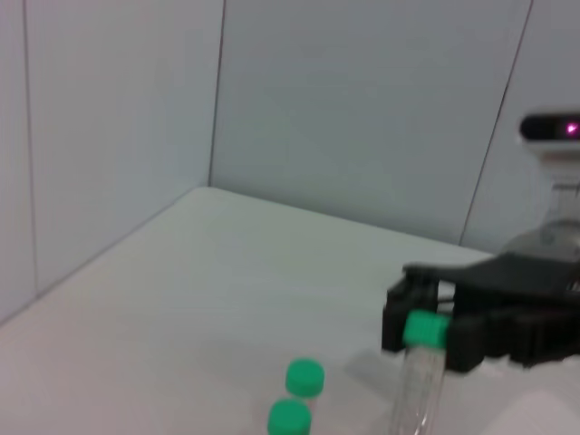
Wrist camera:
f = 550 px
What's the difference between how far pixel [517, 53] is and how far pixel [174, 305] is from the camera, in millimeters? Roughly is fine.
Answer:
158 millimeters
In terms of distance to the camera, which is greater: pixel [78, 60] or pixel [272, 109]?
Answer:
Pixel [272, 109]
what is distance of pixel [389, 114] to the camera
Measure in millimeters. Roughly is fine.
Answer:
774 millimeters
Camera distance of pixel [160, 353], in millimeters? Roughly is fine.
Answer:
483 millimeters
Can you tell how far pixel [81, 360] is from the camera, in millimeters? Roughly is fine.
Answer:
460 millimeters
